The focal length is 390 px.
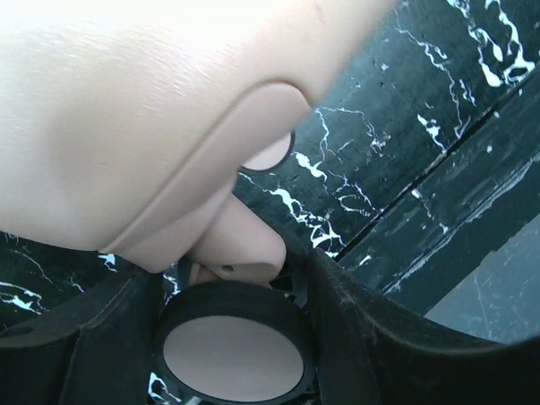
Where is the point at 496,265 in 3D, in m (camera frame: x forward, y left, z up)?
(0.412, -0.231, -0.065)

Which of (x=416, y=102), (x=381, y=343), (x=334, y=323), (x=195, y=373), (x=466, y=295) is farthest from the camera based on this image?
(x=466, y=295)

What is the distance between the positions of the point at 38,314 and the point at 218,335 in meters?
0.279

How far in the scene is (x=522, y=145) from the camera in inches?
14.72

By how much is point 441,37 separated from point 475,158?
115mm

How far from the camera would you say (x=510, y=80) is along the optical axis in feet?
1.131

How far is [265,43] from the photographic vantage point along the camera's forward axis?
0.265ft

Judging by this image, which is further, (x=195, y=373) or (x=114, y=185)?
(x=195, y=373)

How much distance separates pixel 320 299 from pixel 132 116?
73 mm

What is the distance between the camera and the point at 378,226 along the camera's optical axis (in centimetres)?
36.7

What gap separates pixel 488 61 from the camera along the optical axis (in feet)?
1.099

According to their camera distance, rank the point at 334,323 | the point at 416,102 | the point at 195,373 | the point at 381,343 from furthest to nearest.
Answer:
1. the point at 416,102
2. the point at 195,373
3. the point at 334,323
4. the point at 381,343

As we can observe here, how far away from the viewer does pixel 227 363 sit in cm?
12.4

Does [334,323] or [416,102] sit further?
[416,102]

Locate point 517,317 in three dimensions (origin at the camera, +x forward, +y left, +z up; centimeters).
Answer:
(44.5, -27.2, -12.7)

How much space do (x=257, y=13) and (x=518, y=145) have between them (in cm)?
37.5

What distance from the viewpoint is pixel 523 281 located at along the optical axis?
16.85 inches

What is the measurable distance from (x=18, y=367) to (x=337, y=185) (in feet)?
1.018

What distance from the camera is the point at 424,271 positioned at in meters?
0.393

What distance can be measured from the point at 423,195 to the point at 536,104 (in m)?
0.128

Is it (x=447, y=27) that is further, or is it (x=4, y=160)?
(x=447, y=27)

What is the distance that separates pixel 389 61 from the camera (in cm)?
31.6

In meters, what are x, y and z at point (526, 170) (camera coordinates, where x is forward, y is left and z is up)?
(0.377, -0.237, 0.029)
